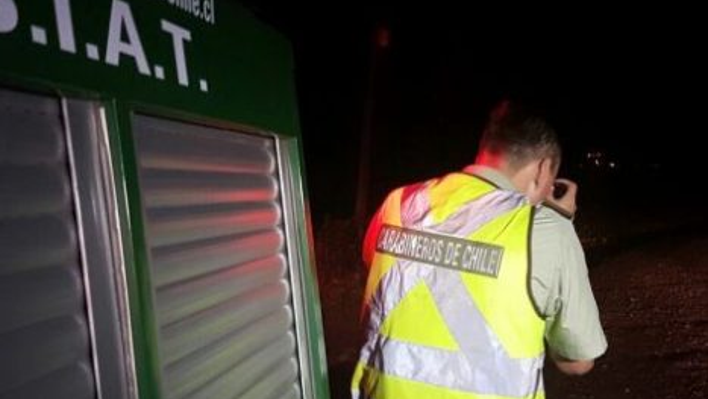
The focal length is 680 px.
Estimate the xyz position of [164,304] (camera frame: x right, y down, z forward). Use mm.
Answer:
(-460, 255, 1715)

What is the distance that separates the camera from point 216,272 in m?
1.98

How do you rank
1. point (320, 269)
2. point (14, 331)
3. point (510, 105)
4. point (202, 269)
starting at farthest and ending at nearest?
point (320, 269)
point (510, 105)
point (202, 269)
point (14, 331)

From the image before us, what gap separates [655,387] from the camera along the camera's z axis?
579cm

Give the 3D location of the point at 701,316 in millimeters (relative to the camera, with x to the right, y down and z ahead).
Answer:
(4249, 1431, 8125)

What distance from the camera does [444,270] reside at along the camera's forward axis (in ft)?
6.58

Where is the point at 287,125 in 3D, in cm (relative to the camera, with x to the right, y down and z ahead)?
(-24, -27, 247)

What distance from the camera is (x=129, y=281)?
4.97 feet

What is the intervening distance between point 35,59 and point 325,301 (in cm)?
717

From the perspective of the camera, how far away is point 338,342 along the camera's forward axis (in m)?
6.87

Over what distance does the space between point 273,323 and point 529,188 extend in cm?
97

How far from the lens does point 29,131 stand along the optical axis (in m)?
1.37

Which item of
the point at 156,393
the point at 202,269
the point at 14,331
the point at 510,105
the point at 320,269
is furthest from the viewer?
the point at 320,269

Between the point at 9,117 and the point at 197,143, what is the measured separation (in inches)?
26.2

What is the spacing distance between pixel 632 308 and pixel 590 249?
5944 mm

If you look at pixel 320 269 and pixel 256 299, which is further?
pixel 320 269

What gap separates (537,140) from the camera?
2.23 m

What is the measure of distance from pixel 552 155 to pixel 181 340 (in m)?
1.32

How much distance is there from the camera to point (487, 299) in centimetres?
194

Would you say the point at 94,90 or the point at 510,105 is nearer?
the point at 94,90

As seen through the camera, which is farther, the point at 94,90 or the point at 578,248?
the point at 578,248

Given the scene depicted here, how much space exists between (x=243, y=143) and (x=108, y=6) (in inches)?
31.4

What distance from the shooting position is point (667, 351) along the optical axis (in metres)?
6.79
